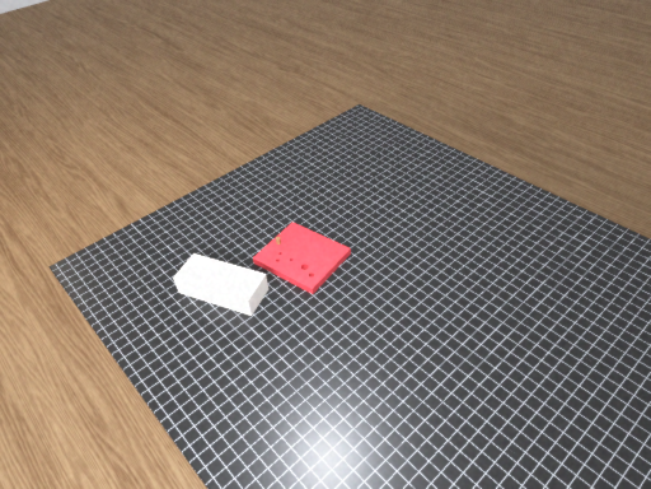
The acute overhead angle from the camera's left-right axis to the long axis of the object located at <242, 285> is 23°.
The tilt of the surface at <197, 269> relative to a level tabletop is 0°.
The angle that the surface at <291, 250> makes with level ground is 0°.
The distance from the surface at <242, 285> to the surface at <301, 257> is 12.9 centimetres.
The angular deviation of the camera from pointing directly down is 46°.
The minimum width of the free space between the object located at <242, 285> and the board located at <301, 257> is 3.3 centimetres.
